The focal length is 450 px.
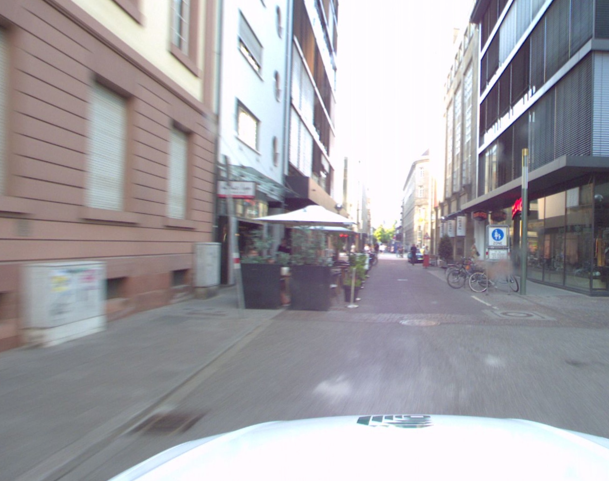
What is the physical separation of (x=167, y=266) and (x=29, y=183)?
4036 millimetres

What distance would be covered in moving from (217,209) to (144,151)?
369 centimetres

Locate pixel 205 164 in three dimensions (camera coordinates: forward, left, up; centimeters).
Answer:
(1263, 245, 199)

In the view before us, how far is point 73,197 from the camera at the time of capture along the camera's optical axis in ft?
25.1

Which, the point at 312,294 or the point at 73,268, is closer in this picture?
the point at 73,268

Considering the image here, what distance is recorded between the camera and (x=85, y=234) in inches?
313

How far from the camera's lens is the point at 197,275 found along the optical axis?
472 inches

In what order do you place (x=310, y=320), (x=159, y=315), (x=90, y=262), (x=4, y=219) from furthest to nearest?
(x=159, y=315)
(x=310, y=320)
(x=90, y=262)
(x=4, y=219)

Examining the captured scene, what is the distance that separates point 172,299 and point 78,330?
3.86 metres

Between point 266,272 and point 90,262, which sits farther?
point 266,272

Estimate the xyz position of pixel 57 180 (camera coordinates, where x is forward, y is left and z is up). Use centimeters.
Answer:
(734, 345, 85)

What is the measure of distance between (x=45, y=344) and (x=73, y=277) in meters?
0.95

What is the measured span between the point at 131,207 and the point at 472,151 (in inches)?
1092

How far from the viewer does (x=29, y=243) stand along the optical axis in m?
6.83

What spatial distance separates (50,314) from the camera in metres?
6.66

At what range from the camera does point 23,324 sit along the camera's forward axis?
22.1 feet

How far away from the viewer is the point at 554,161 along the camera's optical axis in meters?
14.9

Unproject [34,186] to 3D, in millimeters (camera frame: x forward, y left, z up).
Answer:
(6887, 3518, 719)

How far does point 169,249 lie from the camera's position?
1073cm

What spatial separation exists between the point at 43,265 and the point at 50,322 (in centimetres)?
80

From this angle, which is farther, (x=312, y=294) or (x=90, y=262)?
(x=312, y=294)

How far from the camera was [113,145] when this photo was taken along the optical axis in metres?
9.07

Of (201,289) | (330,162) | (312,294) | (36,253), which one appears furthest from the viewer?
(330,162)
